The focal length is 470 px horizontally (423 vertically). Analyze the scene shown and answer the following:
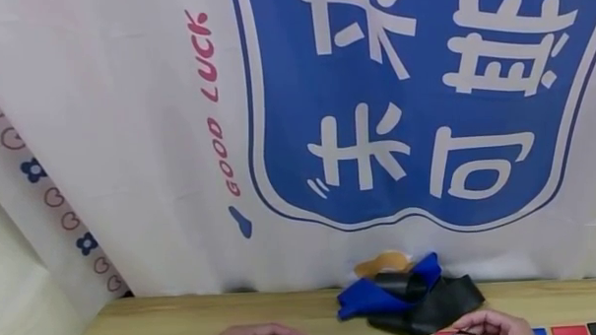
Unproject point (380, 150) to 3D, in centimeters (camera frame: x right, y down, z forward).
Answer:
(9.6, -2.5, 57.7)

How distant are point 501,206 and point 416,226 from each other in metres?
0.12

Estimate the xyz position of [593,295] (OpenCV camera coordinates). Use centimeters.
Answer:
(43.4, 21.0, 61.4)

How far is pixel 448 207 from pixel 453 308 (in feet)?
0.56

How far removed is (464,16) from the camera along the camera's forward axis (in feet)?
1.35

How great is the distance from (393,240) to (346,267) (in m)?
0.09

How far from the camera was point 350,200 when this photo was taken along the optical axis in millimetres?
610

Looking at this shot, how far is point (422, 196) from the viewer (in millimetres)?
603

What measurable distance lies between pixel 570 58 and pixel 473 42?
0.400ft

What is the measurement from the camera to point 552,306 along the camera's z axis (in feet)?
2.00

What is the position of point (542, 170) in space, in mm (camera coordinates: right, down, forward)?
(308, -1, 565)

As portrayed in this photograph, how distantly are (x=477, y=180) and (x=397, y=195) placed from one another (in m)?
0.12

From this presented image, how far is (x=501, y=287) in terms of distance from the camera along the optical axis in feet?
2.20

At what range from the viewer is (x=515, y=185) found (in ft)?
1.86

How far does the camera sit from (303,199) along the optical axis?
618 millimetres

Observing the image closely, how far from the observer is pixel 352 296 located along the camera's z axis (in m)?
0.67

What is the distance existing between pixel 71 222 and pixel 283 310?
0.994ft

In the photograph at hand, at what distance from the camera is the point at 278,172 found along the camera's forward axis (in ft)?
1.98
